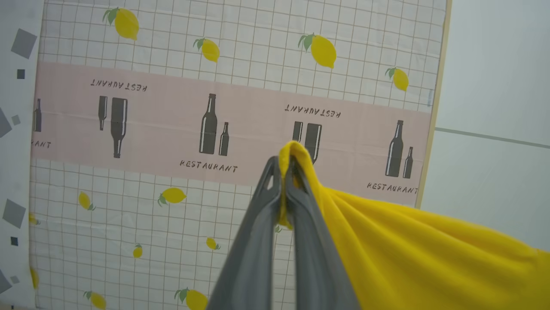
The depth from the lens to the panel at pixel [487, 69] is 0.738 m.
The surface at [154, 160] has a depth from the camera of 0.619 m.
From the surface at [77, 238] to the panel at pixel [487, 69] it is 1.528 m.
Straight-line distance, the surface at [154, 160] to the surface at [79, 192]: 0.255 m.
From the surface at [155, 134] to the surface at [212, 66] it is 0.263 m.
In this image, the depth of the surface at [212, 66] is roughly 0.608 m.
